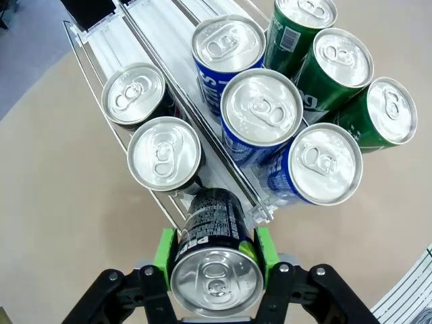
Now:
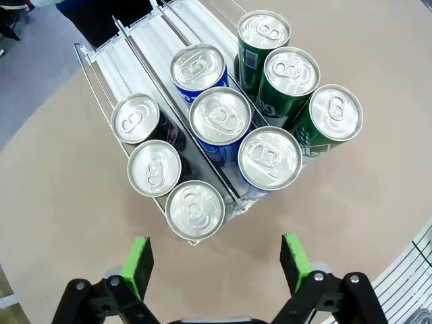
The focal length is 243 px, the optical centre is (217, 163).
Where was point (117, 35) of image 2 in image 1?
[113, 13]
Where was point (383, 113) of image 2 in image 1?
hidden
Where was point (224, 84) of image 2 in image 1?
[263, 67]
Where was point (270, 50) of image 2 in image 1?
[317, 30]
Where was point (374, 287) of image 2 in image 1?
[384, 290]
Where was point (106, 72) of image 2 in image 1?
[99, 54]
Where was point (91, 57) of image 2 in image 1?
[82, 37]
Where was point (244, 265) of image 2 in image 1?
hidden
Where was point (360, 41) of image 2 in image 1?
[382, 33]
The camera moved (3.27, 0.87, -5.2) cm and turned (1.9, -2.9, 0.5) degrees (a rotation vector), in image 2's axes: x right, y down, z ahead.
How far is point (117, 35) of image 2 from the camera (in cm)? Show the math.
Same point in image 1: (113, 13)
Lens distortion: too large to triangulate
Depth ≈ 38.0 cm
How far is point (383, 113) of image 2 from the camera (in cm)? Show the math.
Same point in image 1: hidden, so can't triangulate
Depth ≈ 32.5 cm
